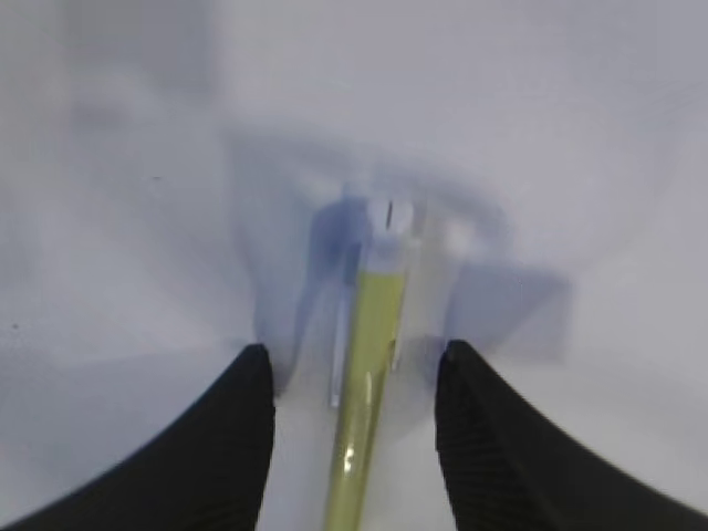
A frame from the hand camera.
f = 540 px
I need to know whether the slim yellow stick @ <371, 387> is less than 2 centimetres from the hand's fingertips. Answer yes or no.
yes
